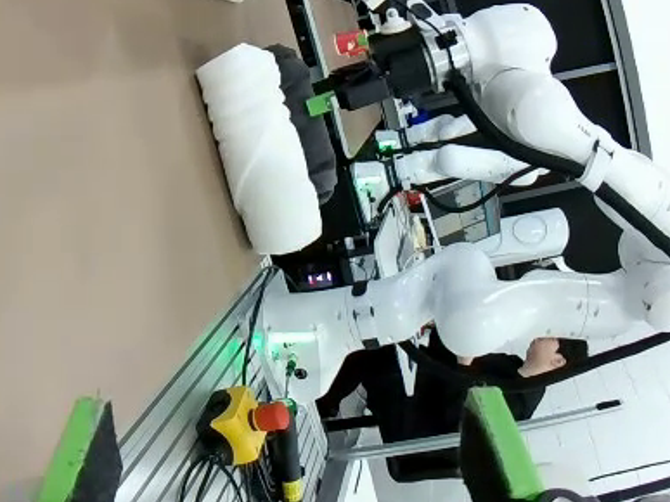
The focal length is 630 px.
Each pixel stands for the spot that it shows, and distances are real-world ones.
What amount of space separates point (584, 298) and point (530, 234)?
3557 mm

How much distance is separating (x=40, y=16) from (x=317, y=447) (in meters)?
1.01

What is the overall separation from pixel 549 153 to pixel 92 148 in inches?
20.87

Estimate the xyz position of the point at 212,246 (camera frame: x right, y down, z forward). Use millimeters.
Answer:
(-113, -4, 573)

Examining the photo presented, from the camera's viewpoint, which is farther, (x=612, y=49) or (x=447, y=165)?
(x=612, y=49)

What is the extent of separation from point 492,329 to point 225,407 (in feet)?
1.32

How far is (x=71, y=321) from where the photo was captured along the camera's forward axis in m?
0.35

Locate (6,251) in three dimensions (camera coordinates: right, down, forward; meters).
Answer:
(-0.176, 0.001, 0.305)

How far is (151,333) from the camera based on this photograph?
1.435ft

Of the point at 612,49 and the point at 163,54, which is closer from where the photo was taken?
the point at 163,54

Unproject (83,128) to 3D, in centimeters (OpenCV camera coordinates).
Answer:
(-17.1, -8.4, 40.0)

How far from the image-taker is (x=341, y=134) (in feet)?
6.79

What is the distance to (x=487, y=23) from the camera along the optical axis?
76.1cm

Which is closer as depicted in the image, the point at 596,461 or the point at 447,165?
the point at 447,165

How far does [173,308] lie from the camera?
47.7 centimetres

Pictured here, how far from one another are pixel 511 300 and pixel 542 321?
6.0cm

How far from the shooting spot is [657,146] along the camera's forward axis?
158.80 inches

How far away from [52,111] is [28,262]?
10.6 centimetres

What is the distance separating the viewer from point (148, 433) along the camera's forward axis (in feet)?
2.14

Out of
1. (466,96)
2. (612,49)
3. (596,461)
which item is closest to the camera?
(466,96)

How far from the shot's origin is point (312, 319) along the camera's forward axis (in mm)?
1014

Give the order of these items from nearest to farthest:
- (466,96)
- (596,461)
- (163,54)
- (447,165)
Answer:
(163,54) < (466,96) < (447,165) < (596,461)

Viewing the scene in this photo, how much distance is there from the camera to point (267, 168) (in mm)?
606
